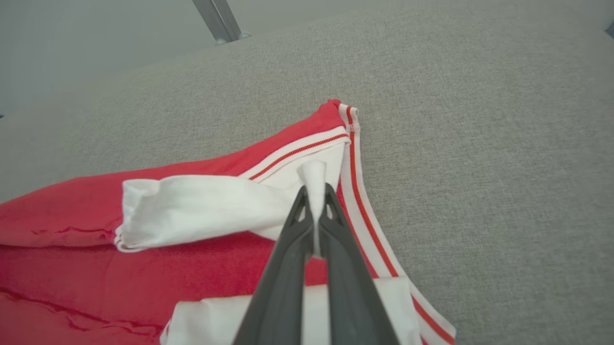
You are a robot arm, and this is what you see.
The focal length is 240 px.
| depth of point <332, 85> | 8.9 inches |
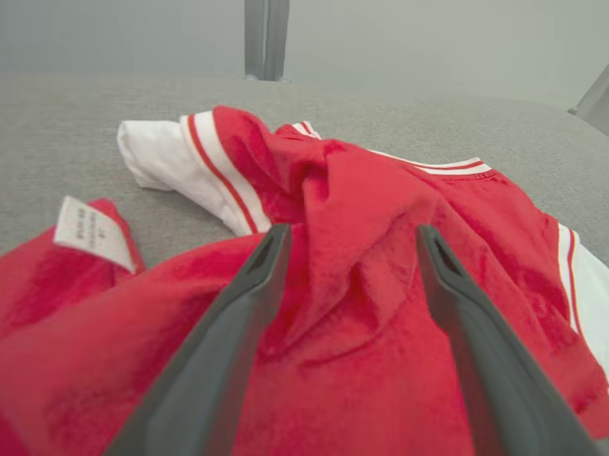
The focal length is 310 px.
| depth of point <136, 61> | 22.2 inches |
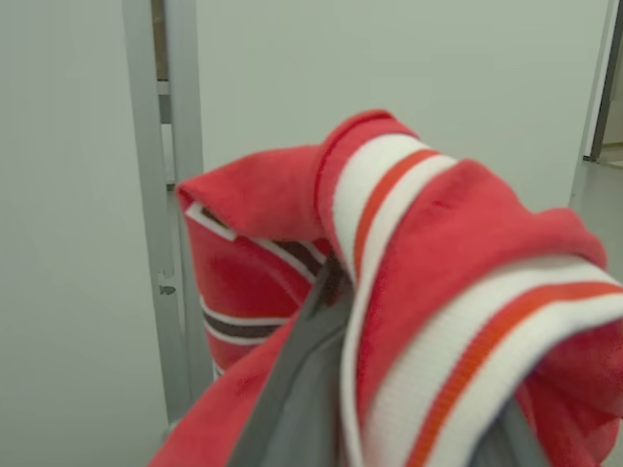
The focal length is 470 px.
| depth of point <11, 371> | 24.8 inches |
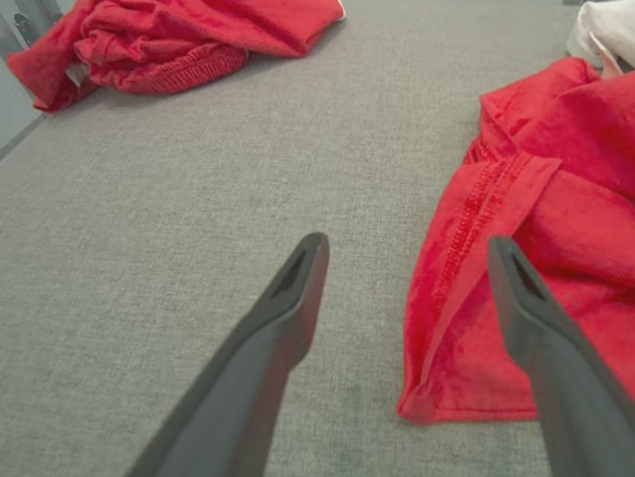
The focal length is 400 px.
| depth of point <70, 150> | 11.0 inches |
